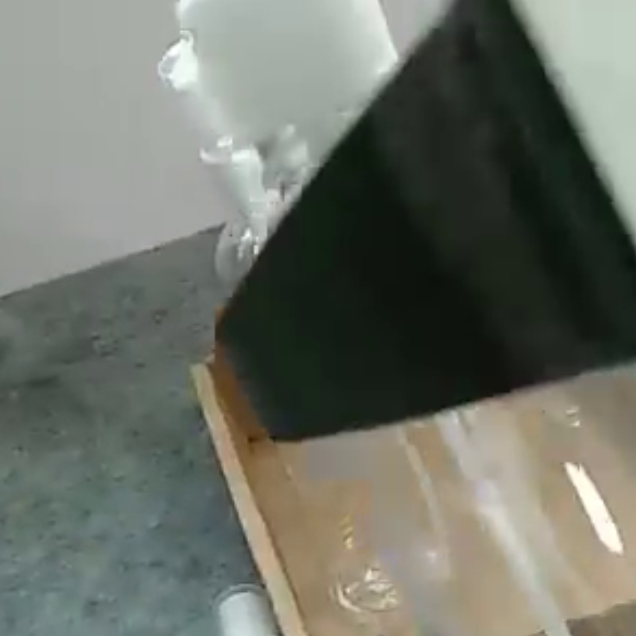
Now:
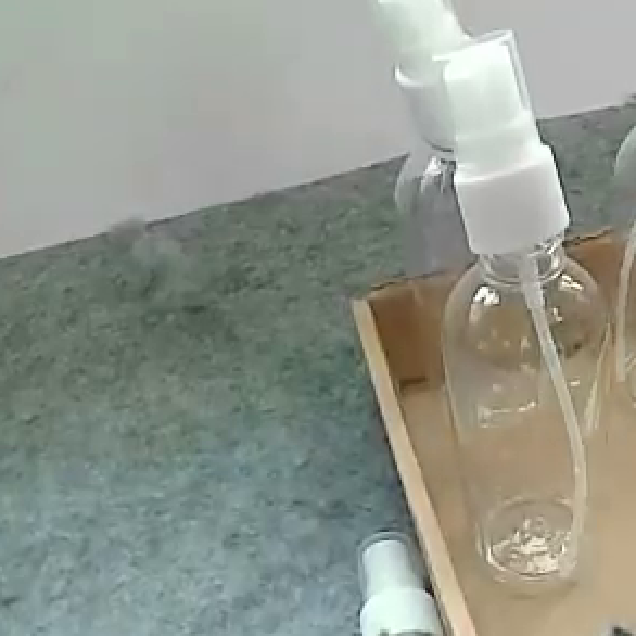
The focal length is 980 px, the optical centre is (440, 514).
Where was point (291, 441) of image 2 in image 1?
[145, 505]
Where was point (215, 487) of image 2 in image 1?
[71, 557]
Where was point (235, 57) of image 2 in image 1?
[60, 135]
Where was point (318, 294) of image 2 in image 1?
[164, 357]
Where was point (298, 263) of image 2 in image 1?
[142, 330]
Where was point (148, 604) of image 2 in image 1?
out of view
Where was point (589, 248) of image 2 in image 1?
hidden
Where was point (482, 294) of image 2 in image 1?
hidden
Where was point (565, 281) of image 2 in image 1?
moved
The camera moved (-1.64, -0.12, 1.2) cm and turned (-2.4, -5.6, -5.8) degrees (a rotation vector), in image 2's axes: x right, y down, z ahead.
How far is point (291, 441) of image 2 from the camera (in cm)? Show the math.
Same point in image 1: (145, 505)
Lens distortion: small
Corrected for the turn = (145, 505) rotated by (2.4, 5.6, 5.8) degrees = (251, 440)
Parallax in x = 251 - 291 = -40 px
Pixels from centre = 251 - 440 = -189 px
Depth = (focal length · move right - pixels from centre · move ahead) / parallax = (980 · (-1.64) - (-189) · 1.2) / (-40) = (-1607.2 - (-226.8)) / (-40) = -1380.4 / (-40) = 34.5 cm
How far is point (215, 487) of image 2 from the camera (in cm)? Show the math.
Same point in image 1: (71, 557)
Lens distortion: small
Corrected for the turn = (71, 557) rotated by (2.4, 5.6, 5.8) degrees = (176, 484)
Parallax in x = 176 - 215 = -39 px
Pixels from centre = 176 - 440 = -264 px
Depth = (focal length · move right - pixels from centre · move ahead) / parallax = (980 · (-1.64) - (-264) · 1.2) / (-39) = (-1607.2 - (-316.8)) / (-39) = -1290.4 / (-39) = 33.1 cm
